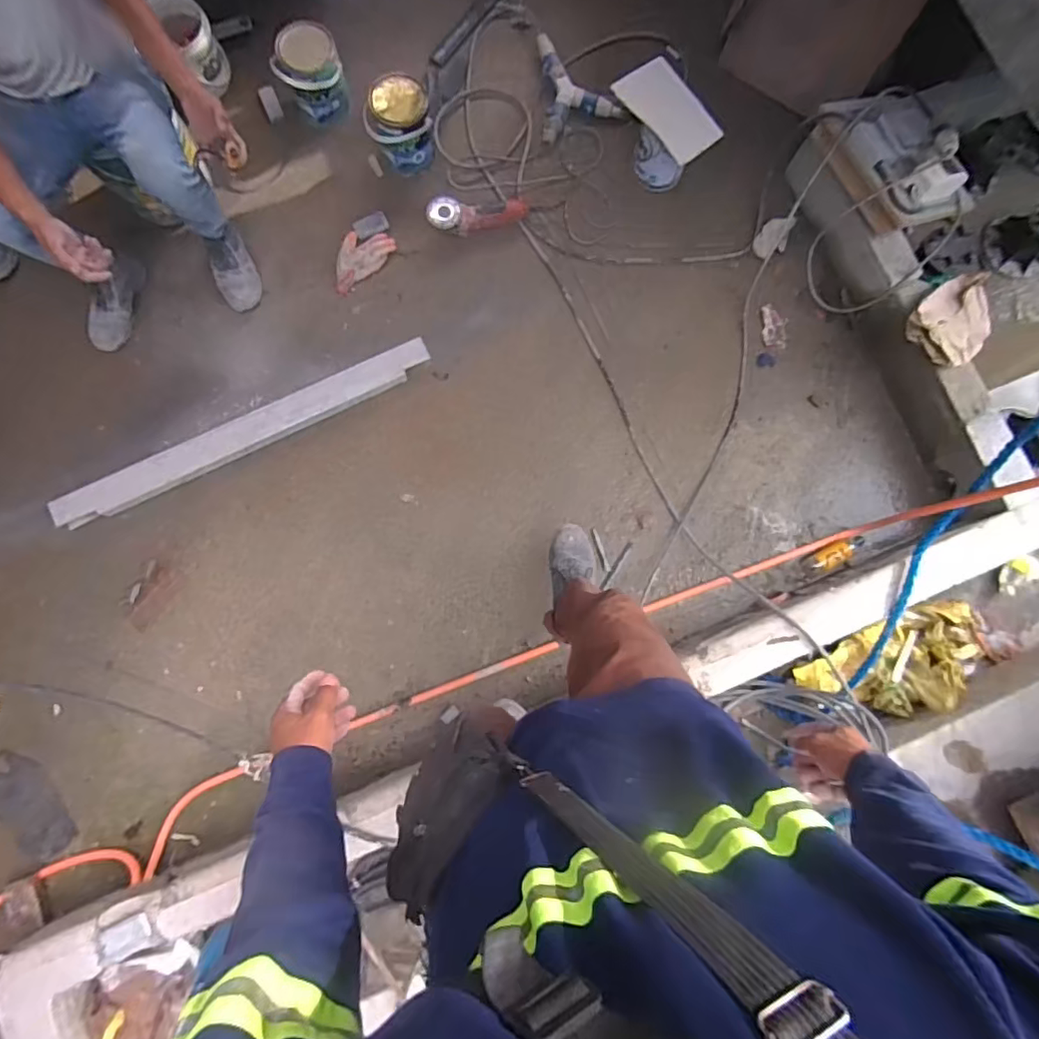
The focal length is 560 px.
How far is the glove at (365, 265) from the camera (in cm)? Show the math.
Edges: (336, 282), (395, 241)
Real size ~ 21.7 cm
Size in pixels = sqrt((395 - 336)**2 + (282 - 241)**2) = 72 px
Distance from the camera = focal length * real size / size in pixels = 560 * 21.7 / 72 = 168.8 cm
